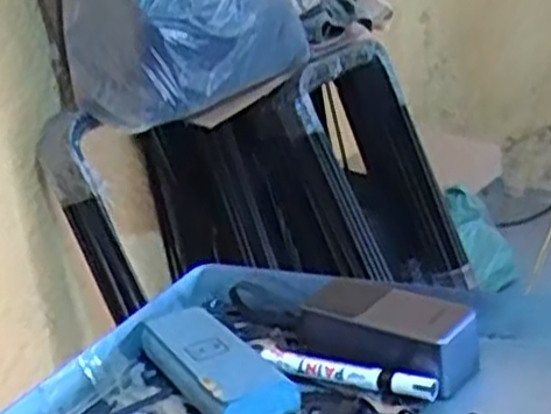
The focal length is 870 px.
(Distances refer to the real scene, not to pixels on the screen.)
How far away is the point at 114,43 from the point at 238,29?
0.19m

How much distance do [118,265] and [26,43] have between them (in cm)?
40.2

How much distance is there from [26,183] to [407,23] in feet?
4.89

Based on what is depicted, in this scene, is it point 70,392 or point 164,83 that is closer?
point 70,392

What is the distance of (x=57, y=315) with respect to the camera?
64.93 inches

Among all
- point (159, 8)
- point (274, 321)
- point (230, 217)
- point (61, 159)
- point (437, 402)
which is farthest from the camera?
point (230, 217)

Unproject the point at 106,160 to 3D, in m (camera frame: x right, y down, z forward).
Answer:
(-0.312, -0.086, 1.674)

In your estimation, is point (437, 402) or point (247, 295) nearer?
point (437, 402)

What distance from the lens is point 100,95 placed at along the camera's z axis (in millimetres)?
1421

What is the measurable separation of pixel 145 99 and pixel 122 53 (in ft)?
0.25

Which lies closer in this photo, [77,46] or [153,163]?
[77,46]

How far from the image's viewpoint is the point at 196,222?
1.81 m

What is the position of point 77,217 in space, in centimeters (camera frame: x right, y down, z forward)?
(-33.0, 1.8, 151.3)

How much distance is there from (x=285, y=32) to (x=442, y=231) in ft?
1.93

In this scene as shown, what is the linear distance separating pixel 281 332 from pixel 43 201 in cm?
97.7

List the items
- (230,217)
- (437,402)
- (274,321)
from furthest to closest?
(230,217) → (274,321) → (437,402)

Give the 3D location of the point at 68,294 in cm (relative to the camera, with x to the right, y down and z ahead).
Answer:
(-37.8, 16.1, 165.2)

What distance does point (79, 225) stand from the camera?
4.965 feet

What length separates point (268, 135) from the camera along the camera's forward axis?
5.283 ft

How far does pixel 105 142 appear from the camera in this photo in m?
1.66

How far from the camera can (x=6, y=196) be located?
5.002 ft

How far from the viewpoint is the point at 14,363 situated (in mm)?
1577

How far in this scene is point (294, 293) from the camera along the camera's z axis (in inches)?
29.15
